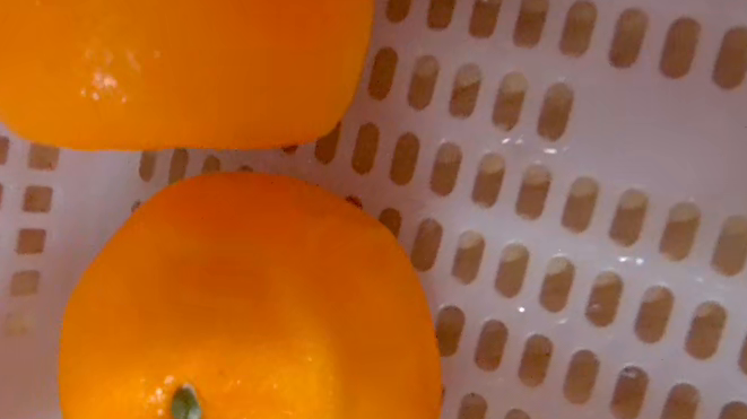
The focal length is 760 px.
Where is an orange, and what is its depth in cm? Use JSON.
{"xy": [246, 381], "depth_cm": 12.9}
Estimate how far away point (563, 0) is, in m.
0.153
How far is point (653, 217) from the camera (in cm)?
14.9
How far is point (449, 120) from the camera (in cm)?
16.4
